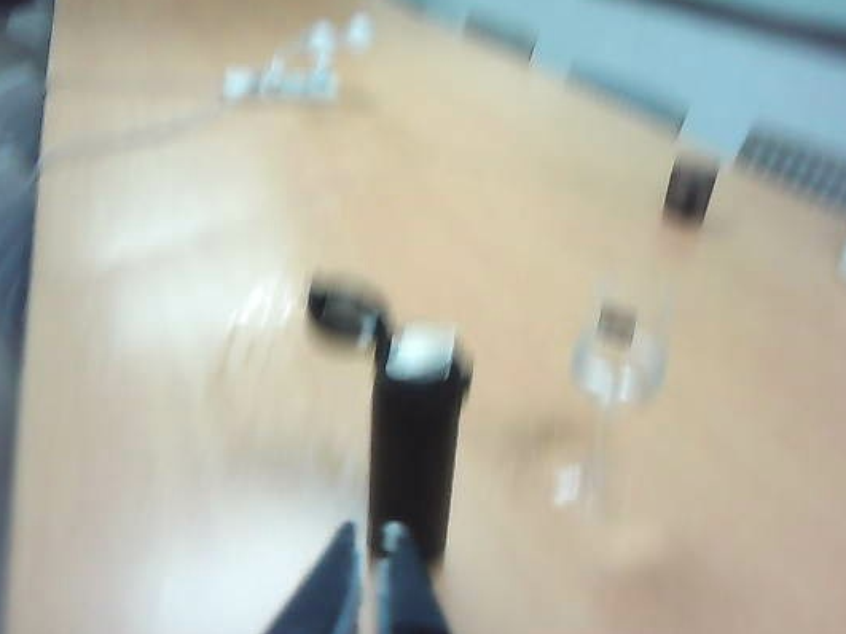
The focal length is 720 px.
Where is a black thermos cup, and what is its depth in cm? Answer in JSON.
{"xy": [421, 373], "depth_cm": 47.5}
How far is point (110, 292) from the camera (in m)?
0.95
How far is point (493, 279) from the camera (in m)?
1.04
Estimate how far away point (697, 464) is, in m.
0.71
